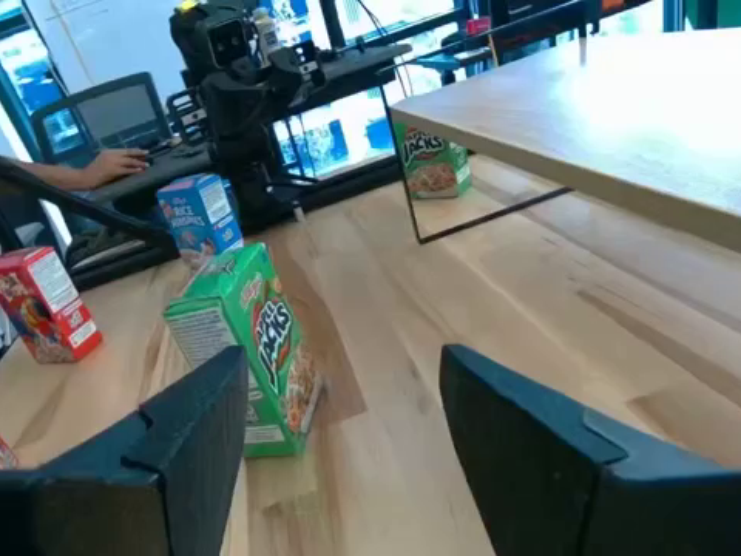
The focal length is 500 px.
<question>Ignoring the half of the frame that the green cereal box near (229,311) is missing from, which half remains to look at, left or right?
[A] left
[B] right</question>
<answer>[A]</answer>
<question>If this photo were rotated 90 degrees counterclockwise, would the green cereal box near (229,311) end up nearer the top or bottom?
[A] top
[B] bottom</question>
<answer>[B]</answer>
